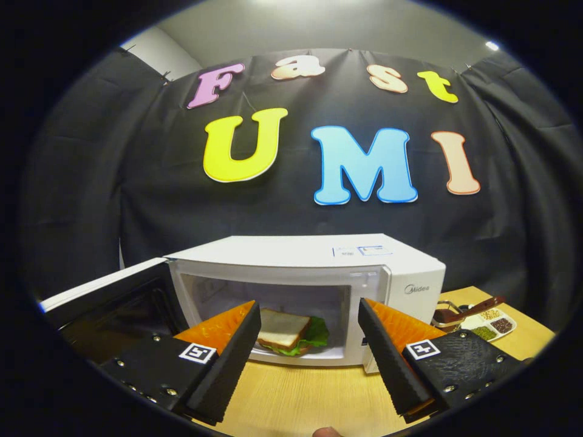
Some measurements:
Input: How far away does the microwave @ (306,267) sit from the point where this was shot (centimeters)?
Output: Approximately 20.6 cm
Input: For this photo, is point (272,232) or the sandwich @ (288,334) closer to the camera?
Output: The sandwich @ (288,334)
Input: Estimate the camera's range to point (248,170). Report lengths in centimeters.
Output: Approximately 59.7 cm
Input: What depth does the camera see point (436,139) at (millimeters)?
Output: Approximately 514 mm
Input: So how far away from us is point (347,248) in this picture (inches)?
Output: Approximately 11.7 in
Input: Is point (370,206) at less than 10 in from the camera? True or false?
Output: False
